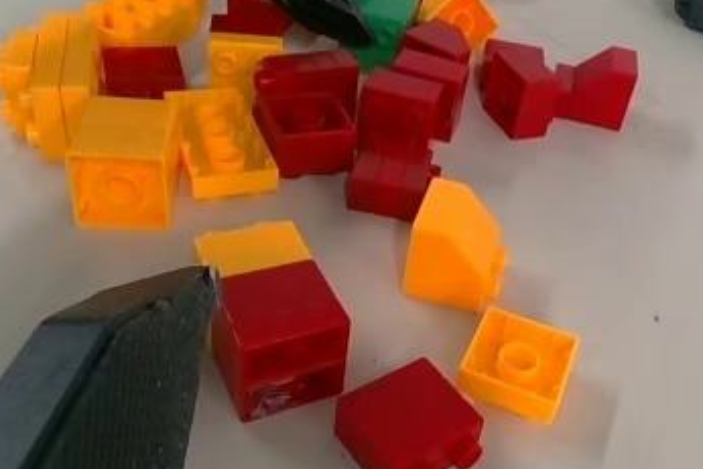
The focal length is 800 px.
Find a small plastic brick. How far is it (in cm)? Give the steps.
Position in the image: (405, 427)
Endpoints: (363, 466), (456, 391)
Span in pixels = √((456 − 363)² + (466 − 391)²) = 119 px
Real span ≈ 3.3 cm
Depth = focal length × real span / span in pixels = 800 × 3.3 / 119 = 22.2 cm
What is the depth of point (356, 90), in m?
0.34
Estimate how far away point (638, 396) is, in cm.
25.6
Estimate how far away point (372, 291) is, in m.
0.28
